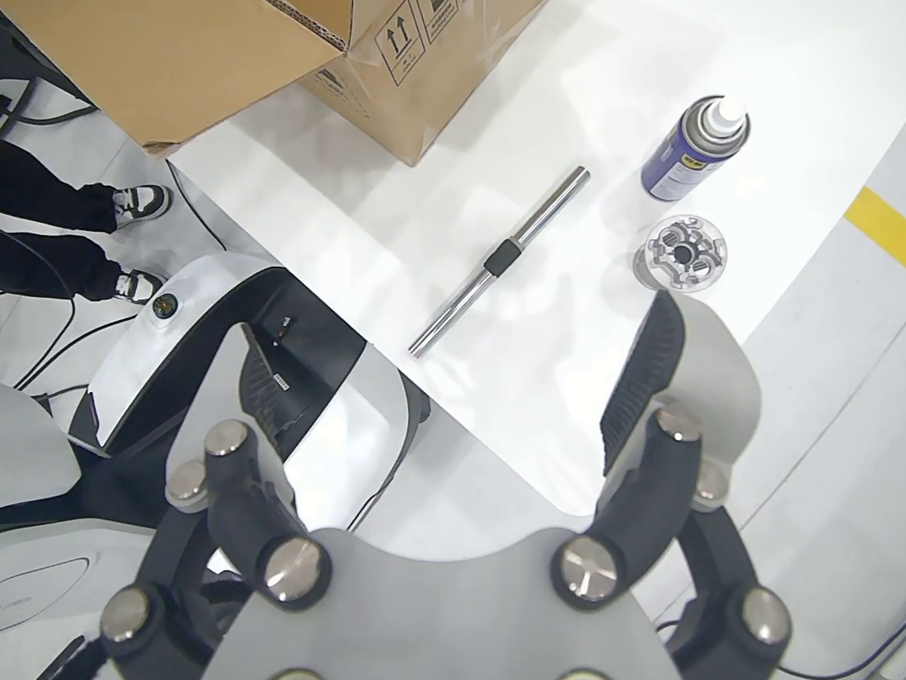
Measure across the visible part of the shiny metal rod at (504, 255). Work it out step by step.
True size ≈ 23.2 cm
Edge pixels: (411, 354), (586, 169)
Size in pixels = √((586 − 411)² + (354 − 169)²) = 255 px
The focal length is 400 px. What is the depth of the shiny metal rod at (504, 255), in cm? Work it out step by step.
Depth = focal length × true size / size in pixels = 400 × 23.2 / 255 = 36.4 cm
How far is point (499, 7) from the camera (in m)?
0.311
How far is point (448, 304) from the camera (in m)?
0.371
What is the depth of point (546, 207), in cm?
36.0
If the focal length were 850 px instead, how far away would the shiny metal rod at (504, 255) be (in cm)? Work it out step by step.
Depth = focal length × true size / size in pixels = 850 × 23.2 / 255 = 77.3 cm
